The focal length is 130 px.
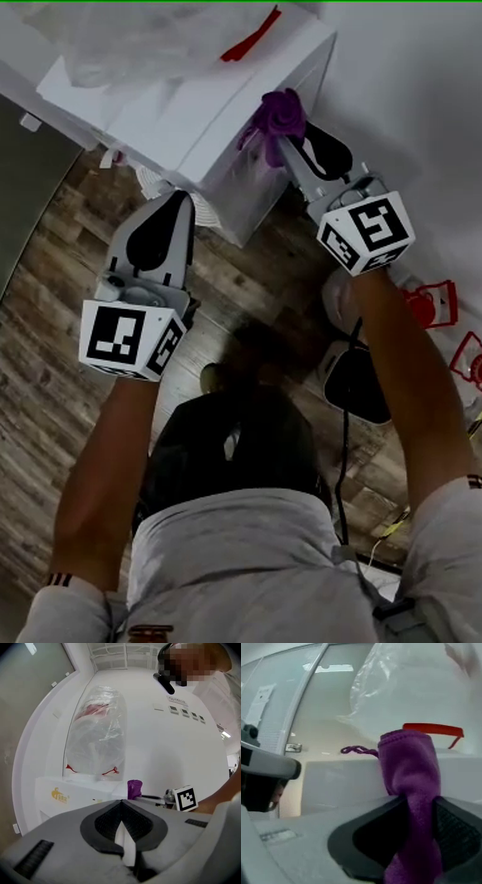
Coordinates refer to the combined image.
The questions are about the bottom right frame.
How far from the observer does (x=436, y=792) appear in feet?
0.31

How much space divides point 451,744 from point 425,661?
0.537 feet

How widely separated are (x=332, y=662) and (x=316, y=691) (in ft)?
1.43

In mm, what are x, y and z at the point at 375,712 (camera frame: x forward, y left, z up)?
(205, -19, 82)

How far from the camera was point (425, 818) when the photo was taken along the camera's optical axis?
0.305 ft

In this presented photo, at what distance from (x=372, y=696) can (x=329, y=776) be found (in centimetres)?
13.3

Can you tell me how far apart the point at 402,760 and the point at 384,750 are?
0.062 feet

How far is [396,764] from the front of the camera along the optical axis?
0.361 ft

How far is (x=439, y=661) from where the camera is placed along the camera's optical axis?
156 mm

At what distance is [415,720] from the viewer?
17.6cm

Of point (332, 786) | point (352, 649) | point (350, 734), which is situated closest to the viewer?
point (332, 786)

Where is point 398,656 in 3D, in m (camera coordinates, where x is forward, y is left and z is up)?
(0.174, -0.049, 0.187)

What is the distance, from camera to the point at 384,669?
18.0 cm

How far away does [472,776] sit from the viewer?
0.336 feet

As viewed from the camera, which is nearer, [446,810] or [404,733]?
[446,810]

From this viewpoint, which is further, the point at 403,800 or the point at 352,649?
the point at 352,649

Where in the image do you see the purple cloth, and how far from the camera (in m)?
[408,761], 0.102 m

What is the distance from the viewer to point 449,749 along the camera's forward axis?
0.639 ft
